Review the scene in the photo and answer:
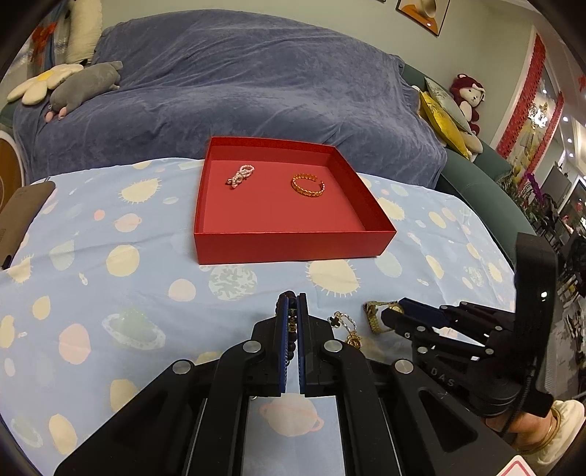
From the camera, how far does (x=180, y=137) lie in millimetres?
650

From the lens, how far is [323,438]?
141mm

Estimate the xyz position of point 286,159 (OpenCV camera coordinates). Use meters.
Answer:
(-0.014, -0.164, 0.411)

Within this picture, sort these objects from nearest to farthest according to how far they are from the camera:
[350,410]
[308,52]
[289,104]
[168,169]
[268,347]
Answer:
[350,410]
[268,347]
[168,169]
[289,104]
[308,52]

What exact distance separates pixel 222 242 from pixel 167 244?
0.083 meters

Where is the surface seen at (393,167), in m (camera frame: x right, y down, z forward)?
(0.460, -0.364, 0.934)

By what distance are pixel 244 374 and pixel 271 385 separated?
0.010 m

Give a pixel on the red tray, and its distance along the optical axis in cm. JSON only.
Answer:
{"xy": [293, 249], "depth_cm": 24.8}

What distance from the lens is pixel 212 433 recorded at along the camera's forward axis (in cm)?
4.0

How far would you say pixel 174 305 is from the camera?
193 mm

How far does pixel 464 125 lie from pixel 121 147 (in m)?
2.083

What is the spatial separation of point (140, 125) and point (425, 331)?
35.85 inches

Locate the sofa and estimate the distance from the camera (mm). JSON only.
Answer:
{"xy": [238, 92], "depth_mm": 738}

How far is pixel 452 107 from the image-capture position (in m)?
1.114

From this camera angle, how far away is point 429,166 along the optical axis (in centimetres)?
98.8

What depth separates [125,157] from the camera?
61.8 cm

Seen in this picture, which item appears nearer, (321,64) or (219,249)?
(219,249)

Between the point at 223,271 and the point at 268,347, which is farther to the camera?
the point at 223,271

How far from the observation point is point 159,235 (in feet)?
0.790
